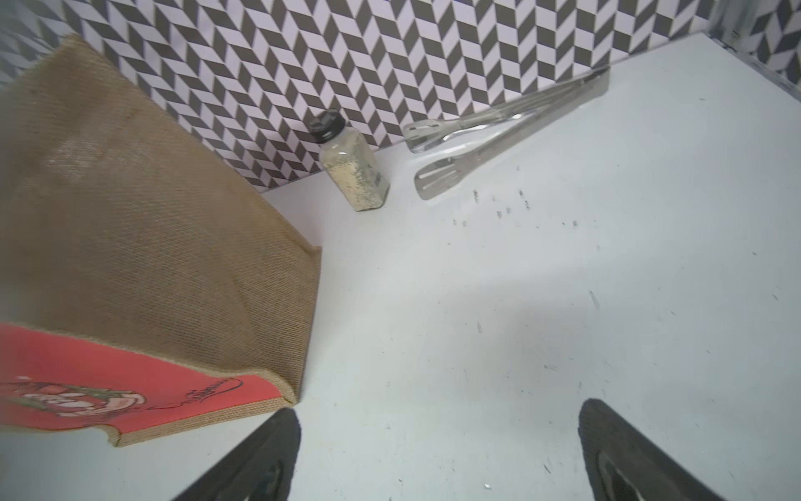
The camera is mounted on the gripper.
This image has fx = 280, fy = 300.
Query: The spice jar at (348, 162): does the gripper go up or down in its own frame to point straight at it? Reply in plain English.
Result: In the gripper's own frame, the vertical direction toward the spice jar at (348, 162) is up.
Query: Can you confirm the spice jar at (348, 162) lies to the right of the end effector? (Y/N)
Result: N
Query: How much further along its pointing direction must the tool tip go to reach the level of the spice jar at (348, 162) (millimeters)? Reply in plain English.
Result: Counting only the direction the gripper points, the spice jar at (348, 162) is ahead of the jaw tips by 287 millimeters.
